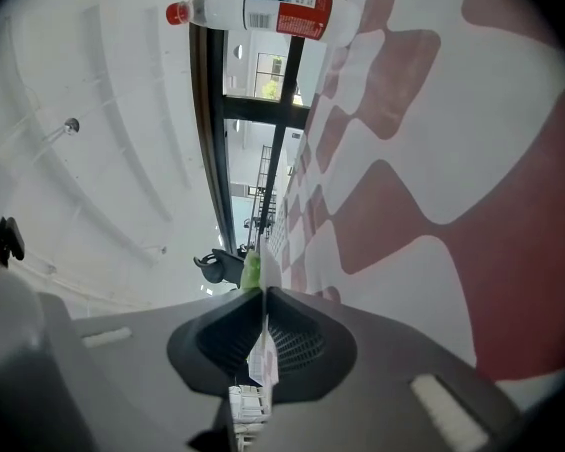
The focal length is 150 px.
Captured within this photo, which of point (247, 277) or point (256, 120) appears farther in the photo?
point (256, 120)

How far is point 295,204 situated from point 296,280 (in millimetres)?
169

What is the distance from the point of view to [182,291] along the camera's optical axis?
164.38 inches

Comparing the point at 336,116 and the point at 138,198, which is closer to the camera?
the point at 336,116

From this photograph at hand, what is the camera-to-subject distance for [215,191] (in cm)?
58.3

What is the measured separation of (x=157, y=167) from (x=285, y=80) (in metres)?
4.344

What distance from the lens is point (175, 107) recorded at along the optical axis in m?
2.825

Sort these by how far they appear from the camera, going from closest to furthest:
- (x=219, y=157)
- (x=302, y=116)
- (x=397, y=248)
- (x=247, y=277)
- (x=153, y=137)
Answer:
(x=397, y=248), (x=247, y=277), (x=302, y=116), (x=219, y=157), (x=153, y=137)

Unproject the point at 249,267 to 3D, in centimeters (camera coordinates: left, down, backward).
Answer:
(2.7, 3.4, -12.2)

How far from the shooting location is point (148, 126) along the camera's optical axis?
2312 millimetres

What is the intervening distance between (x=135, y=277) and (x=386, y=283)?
474.0cm

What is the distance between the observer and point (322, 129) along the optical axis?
8.47 inches

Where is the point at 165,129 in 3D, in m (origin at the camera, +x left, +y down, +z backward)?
(2.992, -2.491, -2.850)

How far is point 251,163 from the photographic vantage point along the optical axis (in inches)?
219.39

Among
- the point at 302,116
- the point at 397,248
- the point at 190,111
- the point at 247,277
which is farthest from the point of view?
the point at 190,111

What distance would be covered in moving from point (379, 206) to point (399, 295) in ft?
0.197

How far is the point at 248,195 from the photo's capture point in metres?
5.677

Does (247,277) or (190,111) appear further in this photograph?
(190,111)

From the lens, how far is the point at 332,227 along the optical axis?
0.170 metres

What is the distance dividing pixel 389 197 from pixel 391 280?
2.10 inches

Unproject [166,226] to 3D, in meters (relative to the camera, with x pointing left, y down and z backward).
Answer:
(3.375, 0.049, -3.745)

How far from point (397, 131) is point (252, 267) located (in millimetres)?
147

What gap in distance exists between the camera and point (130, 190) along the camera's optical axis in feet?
7.861
